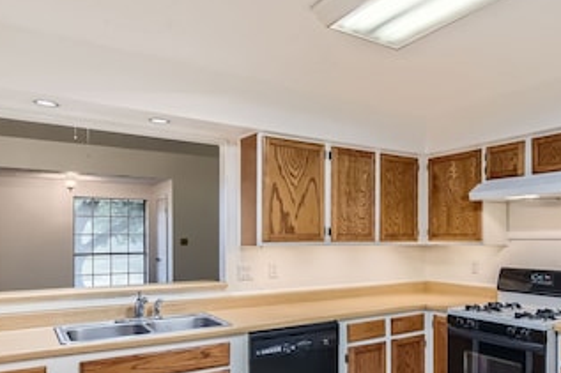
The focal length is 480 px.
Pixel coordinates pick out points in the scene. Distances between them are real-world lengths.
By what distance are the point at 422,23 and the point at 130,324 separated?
235 cm

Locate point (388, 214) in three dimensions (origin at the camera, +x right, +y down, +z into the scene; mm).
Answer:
(883, 231, 3760)

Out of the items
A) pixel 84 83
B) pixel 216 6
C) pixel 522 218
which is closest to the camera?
pixel 216 6

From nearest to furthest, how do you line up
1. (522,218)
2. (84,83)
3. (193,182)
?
(84,83)
(522,218)
(193,182)

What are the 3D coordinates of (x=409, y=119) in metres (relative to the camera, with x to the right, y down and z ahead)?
(1.10, -0.56, 3.93)

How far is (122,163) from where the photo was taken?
4.96m

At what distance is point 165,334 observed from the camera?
8.55ft

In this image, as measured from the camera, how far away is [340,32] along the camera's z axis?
246 cm

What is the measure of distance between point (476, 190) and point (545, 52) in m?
1.10

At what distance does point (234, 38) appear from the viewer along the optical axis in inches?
103

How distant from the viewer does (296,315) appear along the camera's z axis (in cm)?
309

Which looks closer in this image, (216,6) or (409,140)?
(216,6)

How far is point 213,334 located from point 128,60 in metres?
1.58

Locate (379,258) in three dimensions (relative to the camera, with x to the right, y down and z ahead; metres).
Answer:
(0.89, 0.64, 4.09)

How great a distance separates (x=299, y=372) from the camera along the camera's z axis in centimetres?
291

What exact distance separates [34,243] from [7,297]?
2736 mm

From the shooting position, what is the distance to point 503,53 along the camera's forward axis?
2.57 meters

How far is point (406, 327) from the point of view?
10.9 ft

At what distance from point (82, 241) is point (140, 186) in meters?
0.81

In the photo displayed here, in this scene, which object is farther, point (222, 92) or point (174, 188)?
point (174, 188)

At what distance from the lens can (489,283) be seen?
3.60 m

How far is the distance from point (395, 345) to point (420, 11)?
225 centimetres

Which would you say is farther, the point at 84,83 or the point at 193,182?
the point at 193,182
